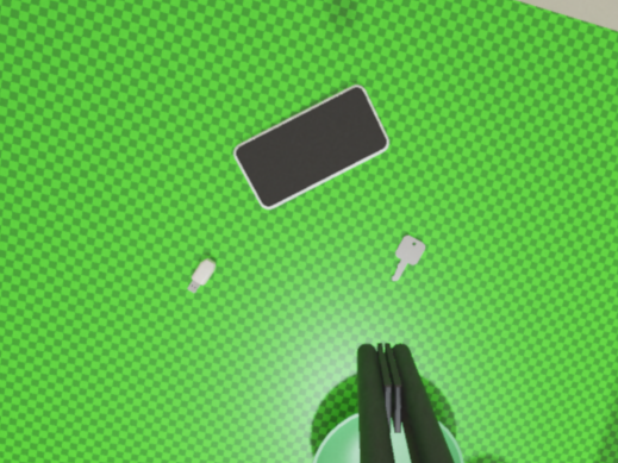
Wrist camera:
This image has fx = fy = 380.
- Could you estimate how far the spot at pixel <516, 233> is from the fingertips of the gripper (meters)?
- around 0.294 m
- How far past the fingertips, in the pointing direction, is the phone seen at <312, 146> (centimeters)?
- around 22.5 cm
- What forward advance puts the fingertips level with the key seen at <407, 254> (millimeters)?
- around 236 mm
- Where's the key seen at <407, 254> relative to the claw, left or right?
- right
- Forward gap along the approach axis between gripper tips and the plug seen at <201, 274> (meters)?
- around 0.221 m
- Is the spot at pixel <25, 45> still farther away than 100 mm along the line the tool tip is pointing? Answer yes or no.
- yes
